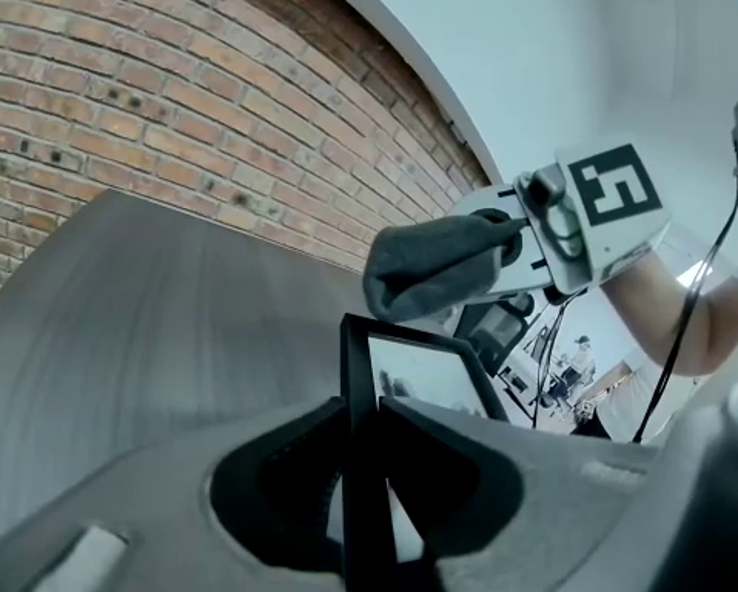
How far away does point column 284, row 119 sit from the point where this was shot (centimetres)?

The photo places point column 284, row 119 at a depth of 49.3 cm.

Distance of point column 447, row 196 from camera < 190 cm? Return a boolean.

true

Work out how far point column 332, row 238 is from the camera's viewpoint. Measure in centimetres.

Point column 332, row 238 lies at roughly 80.0 cm from the camera.

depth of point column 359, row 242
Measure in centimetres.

From the viewpoint of this photo, point column 359, row 242 is 87.4 cm away.

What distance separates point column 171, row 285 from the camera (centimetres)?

The estimated depth of point column 171, row 285 from the camera is 30.7 cm.

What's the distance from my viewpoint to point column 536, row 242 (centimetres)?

From the lens, point column 536, row 242 is about 15.6 cm away.

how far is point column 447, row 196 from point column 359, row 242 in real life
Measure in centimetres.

The 3D distance between point column 359, row 242 and point column 447, row 196 comes to 46.2 cm.

